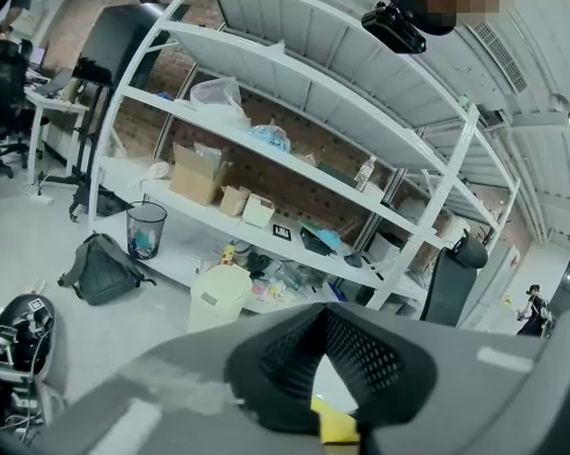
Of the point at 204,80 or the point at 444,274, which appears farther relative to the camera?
the point at 204,80

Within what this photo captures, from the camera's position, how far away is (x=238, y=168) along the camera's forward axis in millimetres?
1347

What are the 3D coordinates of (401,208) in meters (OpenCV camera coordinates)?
(0.989, -0.149, 1.279)

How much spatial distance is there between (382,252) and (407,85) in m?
1.241

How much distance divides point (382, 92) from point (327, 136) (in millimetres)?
550

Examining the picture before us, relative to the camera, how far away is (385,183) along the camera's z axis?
133.3 cm

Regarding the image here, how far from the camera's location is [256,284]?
1.144 m

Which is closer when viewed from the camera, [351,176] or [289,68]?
[289,68]

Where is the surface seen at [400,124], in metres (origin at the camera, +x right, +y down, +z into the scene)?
(0.950, -0.877, 1.122)

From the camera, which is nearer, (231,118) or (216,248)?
(231,118)

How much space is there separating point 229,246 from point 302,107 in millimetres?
1042

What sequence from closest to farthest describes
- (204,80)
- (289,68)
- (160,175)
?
1. (289,68)
2. (160,175)
3. (204,80)

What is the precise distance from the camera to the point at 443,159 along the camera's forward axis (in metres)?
1.175

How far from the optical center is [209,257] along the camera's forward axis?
1185mm

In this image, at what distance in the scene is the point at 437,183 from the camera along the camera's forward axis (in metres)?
0.862

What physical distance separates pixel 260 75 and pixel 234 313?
1290mm

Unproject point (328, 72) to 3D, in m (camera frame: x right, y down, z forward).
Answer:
(0.283, -1.176, 1.005)

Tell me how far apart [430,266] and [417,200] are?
0.850 m

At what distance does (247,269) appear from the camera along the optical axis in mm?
1216

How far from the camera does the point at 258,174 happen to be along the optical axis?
1.357 meters

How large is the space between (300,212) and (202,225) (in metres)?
0.845

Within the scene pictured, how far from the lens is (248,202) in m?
0.896

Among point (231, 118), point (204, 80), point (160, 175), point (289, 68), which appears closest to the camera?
point (289, 68)
